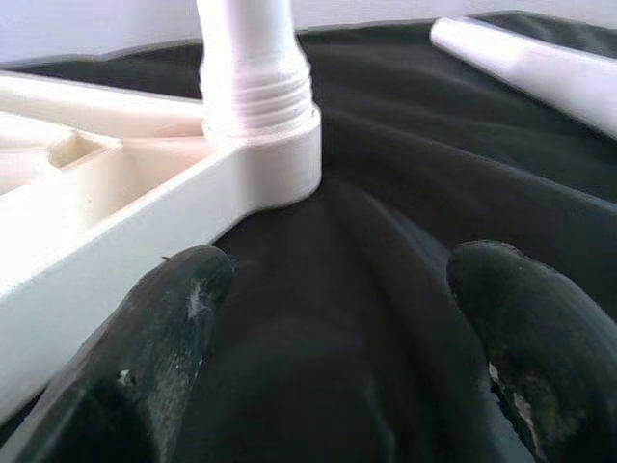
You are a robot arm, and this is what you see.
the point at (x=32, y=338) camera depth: 4.1 inches
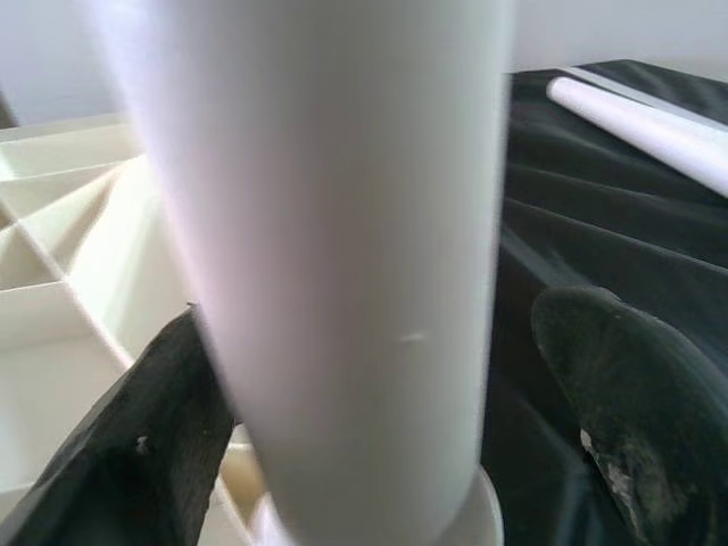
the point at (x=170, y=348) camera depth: 2.7 inches
